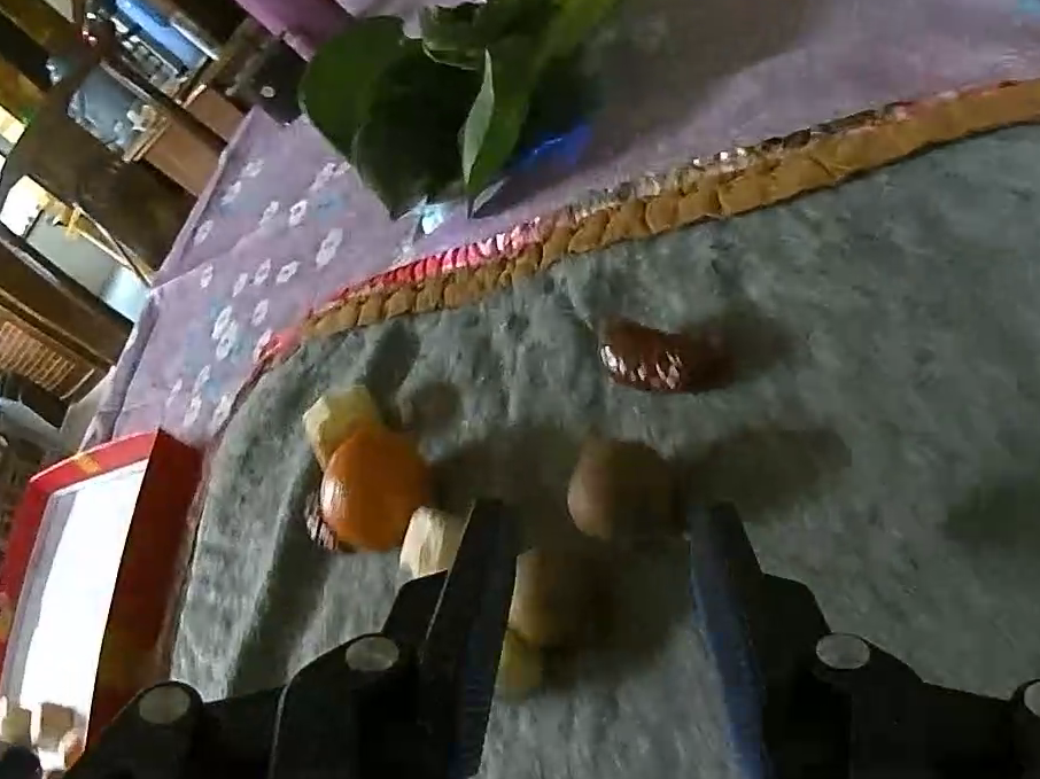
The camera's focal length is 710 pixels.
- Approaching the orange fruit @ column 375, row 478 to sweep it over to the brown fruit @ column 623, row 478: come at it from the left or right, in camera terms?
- Left.
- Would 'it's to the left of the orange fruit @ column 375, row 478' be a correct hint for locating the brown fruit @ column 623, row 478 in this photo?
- No.
